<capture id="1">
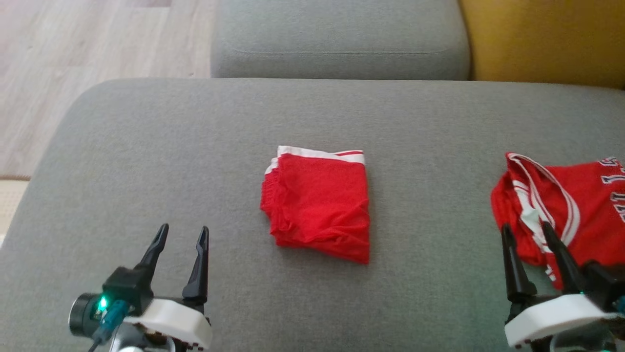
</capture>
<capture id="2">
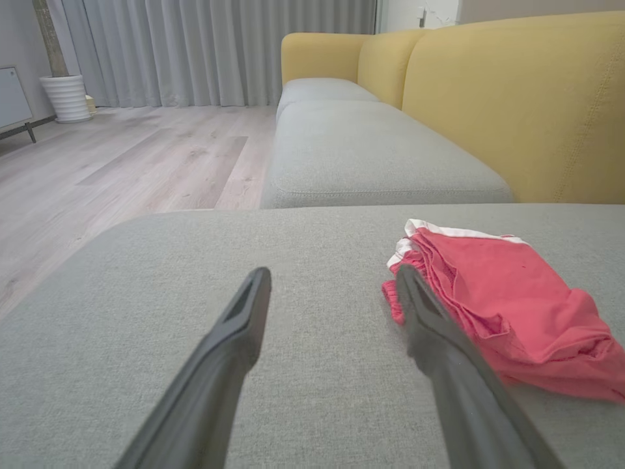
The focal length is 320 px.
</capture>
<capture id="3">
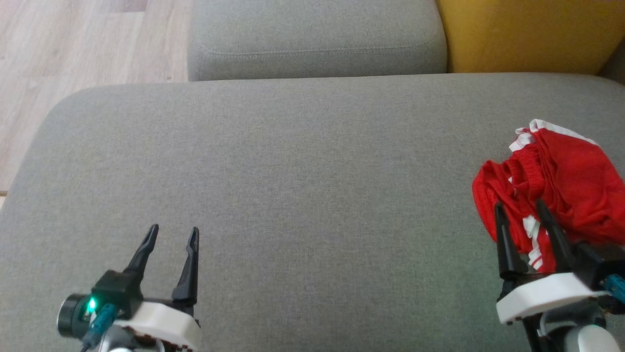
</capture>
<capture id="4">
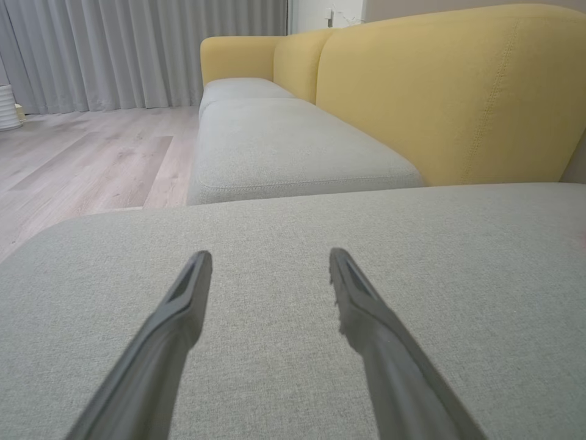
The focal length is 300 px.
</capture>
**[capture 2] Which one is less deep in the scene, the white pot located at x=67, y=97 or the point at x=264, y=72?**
the white pot located at x=67, y=97

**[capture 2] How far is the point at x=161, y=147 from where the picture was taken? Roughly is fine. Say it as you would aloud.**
two hundred sixteen centimetres

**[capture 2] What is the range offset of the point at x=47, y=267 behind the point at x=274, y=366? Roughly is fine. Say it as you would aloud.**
seventy-six centimetres

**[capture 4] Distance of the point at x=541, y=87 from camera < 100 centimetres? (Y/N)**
Y

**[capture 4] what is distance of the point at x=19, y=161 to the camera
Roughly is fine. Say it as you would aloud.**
one hundred seventy-four centimetres

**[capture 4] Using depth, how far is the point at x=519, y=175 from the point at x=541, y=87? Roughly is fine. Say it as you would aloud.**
nineteen centimetres

